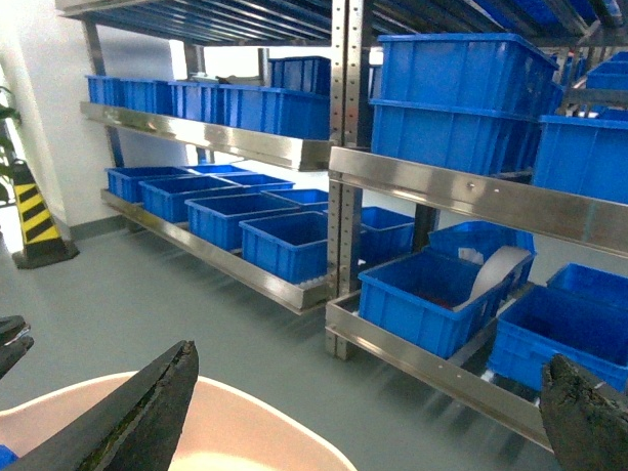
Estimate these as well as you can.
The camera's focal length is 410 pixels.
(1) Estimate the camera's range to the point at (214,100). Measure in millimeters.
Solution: That's 1684 millimeters.
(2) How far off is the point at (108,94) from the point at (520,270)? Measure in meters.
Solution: Best guess: 2.364 meters.
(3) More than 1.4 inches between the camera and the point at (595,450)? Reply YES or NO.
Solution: YES.
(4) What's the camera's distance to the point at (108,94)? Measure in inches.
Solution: Approximately 94.8 inches.
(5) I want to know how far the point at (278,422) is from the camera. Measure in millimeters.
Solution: Roughly 225 millimeters.
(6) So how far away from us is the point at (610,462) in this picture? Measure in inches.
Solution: 2.9 inches.
